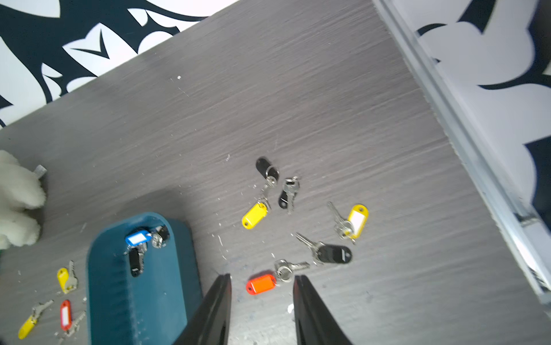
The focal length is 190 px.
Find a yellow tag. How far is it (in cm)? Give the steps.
Location: (257, 212)
Edges: (244, 226), (265, 204)
Span in pixels = √((265 - 244)² + (226 - 204)²) = 30 px
True span ≈ 5.1 cm
Depth = focal length · true span / span in pixels = 190 · 5.1 / 30 = 32.3 cm
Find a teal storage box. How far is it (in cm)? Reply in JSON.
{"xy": [140, 309], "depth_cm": 33.6}
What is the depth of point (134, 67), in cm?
48.6
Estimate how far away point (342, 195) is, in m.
0.302
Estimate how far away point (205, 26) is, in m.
0.451
